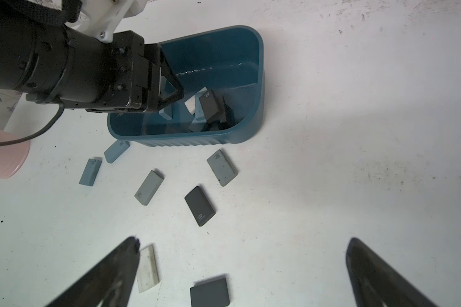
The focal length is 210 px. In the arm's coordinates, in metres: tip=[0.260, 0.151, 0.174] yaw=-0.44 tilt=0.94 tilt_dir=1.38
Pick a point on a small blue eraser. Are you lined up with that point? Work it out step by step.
Small blue eraser: at (91, 169)
Spot straight below the gripper: (286, 241)
Offset right in the image ≈ -0.336 m
Offset up in the image ≈ 0.103 m
Image right, in the arm's axes = (cos(yaw), sin(yaw)) = (cos(-0.44), sin(-0.44)) = (0.905, -0.426)
Image up, in the arm's axes = (-sin(yaw), cos(yaw)) = (0.426, 0.905)
Move = offset right × image right + offset up × image up = -0.336 × (0.905, -0.426) + 0.103 × (0.426, 0.905) = (-0.260, 0.236) m
Target = tip + move = (0.260, 0.151) + (-0.260, 0.236) = (0.000, 0.387) m
Distance to move = √((-0.260)² + 0.236²) = 0.351 m
Lined up (within 0.02 m)? 0.351 ≥ 0.02, so no
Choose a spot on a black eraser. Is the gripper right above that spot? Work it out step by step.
Black eraser: at (202, 211)
Spot straight below the gripper: (286, 241)
Offset right in the image ≈ -0.107 m
Offset up in the image ≈ 0.032 m
Image right, in the arm's axes = (cos(yaw), sin(yaw)) = (cos(-0.44), sin(-0.44)) = (0.905, -0.426)
Image up, in the arm's axes = (-sin(yaw), cos(yaw)) = (0.426, 0.905)
Move = offset right × image right + offset up × image up = -0.107 × (0.905, -0.426) + 0.032 × (0.426, 0.905) = (-0.083, 0.075) m
Target = tip + move = (0.260, 0.151) + (-0.083, 0.075) = (0.177, 0.226) m
Distance to move = √((-0.083)² + 0.075²) = 0.112 m
Lined up (within 0.02 m)? 0.112 ≥ 0.02, so no
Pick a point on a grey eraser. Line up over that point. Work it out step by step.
Grey eraser: at (153, 180)
Spot straight below the gripper: (286, 241)
Offset right in the image ≈ -0.196 m
Offset up in the image ≈ 0.076 m
Image right, in the arm's axes = (cos(yaw), sin(yaw)) = (cos(-0.44), sin(-0.44)) = (0.905, -0.426)
Image up, in the arm's axes = (-sin(yaw), cos(yaw)) = (0.426, 0.905)
Move = offset right × image right + offset up × image up = -0.196 × (0.905, -0.426) + 0.076 × (0.426, 0.905) = (-0.145, 0.152) m
Target = tip + move = (0.260, 0.151) + (-0.145, 0.152) = (0.115, 0.303) m
Distance to move = √((-0.145)² + 0.152²) = 0.210 m
Lined up before moving (within 0.02 m)? 0.210 ≥ 0.02, so no
